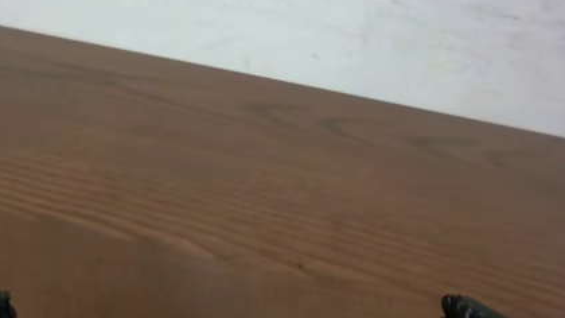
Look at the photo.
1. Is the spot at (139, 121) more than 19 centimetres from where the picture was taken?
Yes
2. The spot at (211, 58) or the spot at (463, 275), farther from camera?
The spot at (211, 58)
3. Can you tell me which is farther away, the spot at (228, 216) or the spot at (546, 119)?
The spot at (546, 119)
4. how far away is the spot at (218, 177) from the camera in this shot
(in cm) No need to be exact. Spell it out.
Forty centimetres
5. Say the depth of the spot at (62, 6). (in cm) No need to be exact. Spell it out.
Fifty-eight centimetres
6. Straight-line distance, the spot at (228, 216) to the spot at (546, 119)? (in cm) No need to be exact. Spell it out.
Fifty centimetres
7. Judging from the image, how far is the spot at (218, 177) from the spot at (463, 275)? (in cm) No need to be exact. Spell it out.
Twenty-two centimetres
